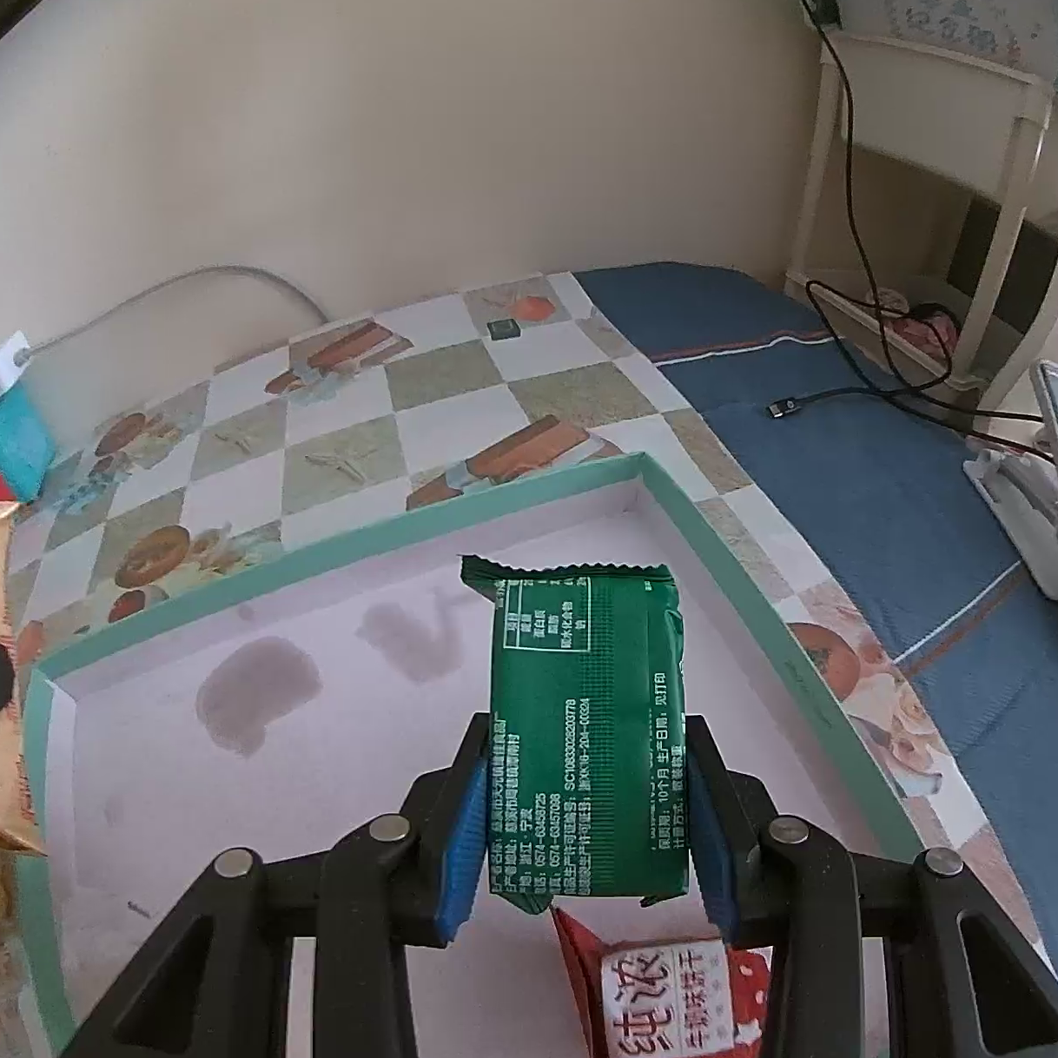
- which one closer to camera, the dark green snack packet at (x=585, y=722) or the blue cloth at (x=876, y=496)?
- Pretty sure it's the dark green snack packet.
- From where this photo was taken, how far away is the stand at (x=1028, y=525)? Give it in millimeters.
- 234mm or so.
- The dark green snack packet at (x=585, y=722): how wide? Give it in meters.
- Close to 0.039m.
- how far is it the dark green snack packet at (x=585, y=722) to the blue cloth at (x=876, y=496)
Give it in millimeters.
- It's about 224mm.
